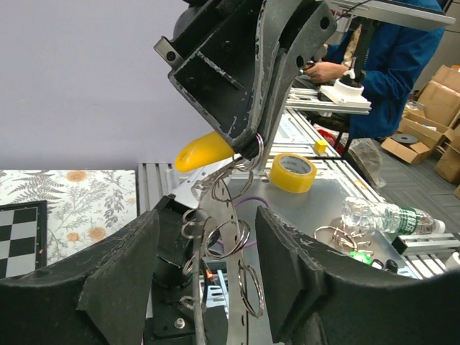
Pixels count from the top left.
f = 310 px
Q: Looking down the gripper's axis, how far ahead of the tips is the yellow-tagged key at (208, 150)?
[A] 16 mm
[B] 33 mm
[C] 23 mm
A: B
